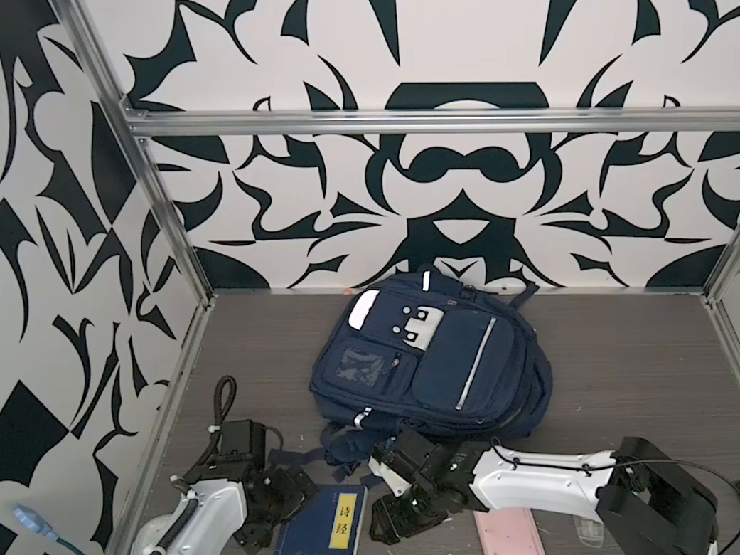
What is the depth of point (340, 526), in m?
0.878
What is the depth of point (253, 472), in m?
0.658
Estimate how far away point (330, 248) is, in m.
1.188
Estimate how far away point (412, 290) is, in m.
1.190
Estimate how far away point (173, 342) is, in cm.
118.5
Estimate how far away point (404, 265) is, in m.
1.230
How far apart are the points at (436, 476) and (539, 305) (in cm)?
64.4
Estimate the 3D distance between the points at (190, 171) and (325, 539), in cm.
73.8
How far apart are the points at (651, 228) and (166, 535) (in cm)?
106.8
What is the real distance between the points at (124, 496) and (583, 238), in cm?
105.0
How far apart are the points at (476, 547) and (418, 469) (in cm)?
24.6
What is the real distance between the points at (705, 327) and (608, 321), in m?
0.215
